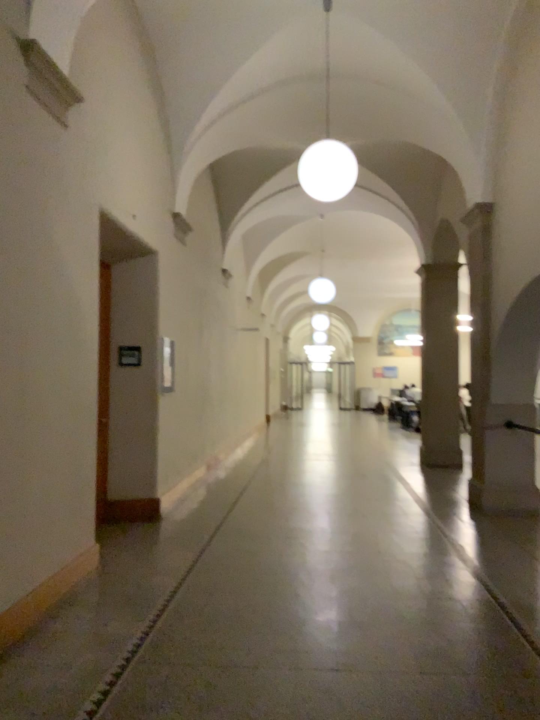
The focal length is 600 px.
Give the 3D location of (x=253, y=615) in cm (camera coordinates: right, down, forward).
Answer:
(-9, 153, 349)

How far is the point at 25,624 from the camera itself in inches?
125

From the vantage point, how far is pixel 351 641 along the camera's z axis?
3174mm

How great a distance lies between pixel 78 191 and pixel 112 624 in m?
2.76

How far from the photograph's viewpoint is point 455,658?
2.99m

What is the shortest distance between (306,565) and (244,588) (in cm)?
63

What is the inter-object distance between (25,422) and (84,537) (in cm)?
120

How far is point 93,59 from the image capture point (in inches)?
179

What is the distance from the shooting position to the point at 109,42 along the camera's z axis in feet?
16.2

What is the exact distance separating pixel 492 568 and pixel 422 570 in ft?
1.73

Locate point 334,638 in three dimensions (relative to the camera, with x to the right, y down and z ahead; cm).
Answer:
(35, 152, 321)

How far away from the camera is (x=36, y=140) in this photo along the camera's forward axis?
350 centimetres

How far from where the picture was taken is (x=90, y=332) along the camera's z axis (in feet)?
14.5

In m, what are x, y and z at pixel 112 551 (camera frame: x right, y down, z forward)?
(-1.22, 1.55, 4.70)

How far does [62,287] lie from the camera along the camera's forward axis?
3865 mm

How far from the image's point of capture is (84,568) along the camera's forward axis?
407cm
